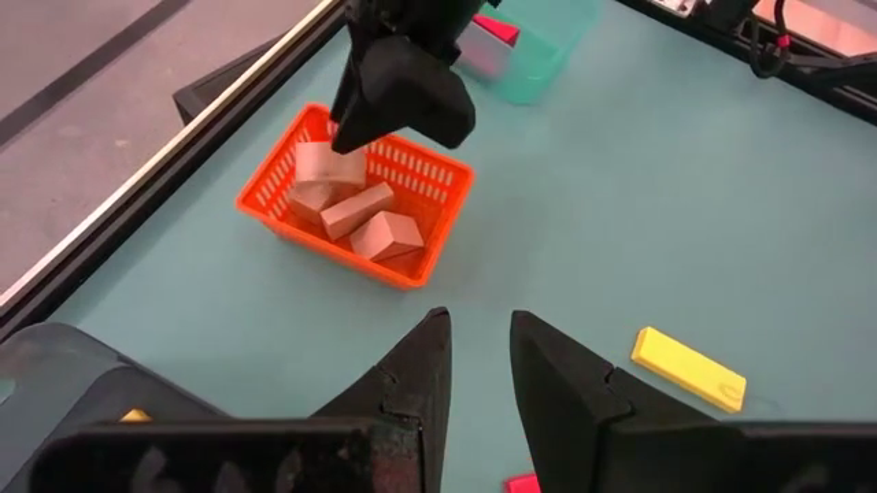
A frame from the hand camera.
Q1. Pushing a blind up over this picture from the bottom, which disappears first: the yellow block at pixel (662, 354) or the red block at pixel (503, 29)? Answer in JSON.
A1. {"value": "the yellow block"}

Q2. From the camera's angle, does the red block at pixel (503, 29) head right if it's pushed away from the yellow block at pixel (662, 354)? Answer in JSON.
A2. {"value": "no"}

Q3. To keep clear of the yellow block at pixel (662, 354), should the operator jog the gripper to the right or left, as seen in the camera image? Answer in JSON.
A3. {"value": "left"}

